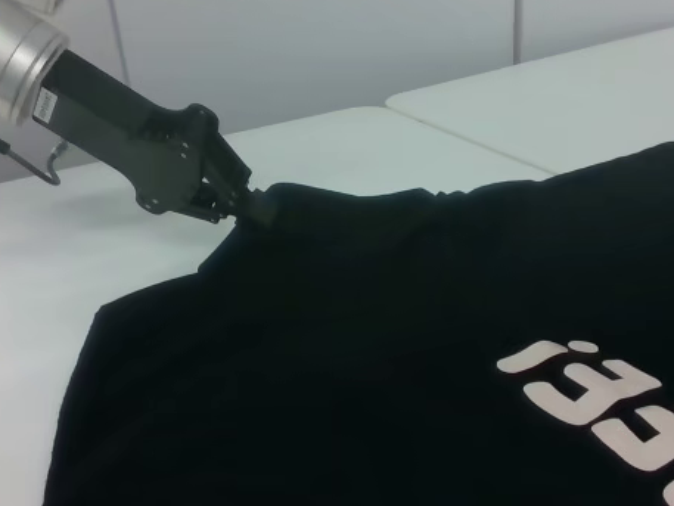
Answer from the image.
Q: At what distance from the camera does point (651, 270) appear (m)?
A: 0.486
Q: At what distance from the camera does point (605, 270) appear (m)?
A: 0.490
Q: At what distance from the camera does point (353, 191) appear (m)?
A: 0.637
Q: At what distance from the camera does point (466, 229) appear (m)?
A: 0.548
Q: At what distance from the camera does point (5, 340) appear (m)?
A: 0.482
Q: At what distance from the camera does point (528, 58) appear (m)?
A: 0.958
